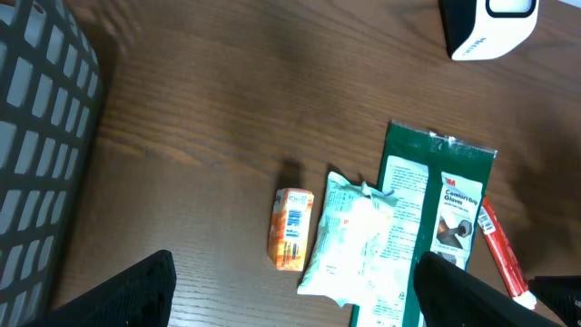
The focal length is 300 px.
**Question:** In the image, is the red snack bag at column 497, row 241 down or up with respect to the mint-green packet at column 437, row 168?
**Answer:** down

**Question:** Is the small orange packet at column 293, row 201 sitting left or right of the red snack bag at column 497, row 241 in the photo?
**Answer:** left

**Question:** In this image, should the gripper shift left or right to widen the gap between itself and the mint-green packet at column 437, row 168?
**Answer:** left

**Question:** i'm wondering: would 41 cm forward take the fingertips past the red snack bag at column 497, row 241? Reply YES or NO.
**Answer:** YES

